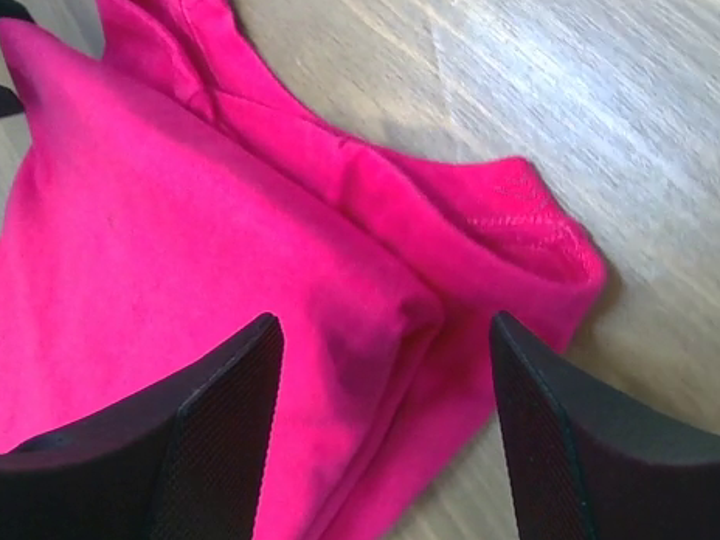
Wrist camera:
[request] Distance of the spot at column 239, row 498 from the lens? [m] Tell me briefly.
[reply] Depth: 0.117 m.
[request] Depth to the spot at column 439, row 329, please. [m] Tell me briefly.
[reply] That's 0.172 m.
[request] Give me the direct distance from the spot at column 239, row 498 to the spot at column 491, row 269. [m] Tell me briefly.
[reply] approx 0.085 m
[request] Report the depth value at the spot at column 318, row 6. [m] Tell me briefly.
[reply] 0.214 m or so.
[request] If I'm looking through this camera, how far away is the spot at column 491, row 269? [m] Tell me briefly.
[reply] The depth is 0.163 m.
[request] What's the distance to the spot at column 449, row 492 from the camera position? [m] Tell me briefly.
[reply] It's roughly 0.186 m from the lens.
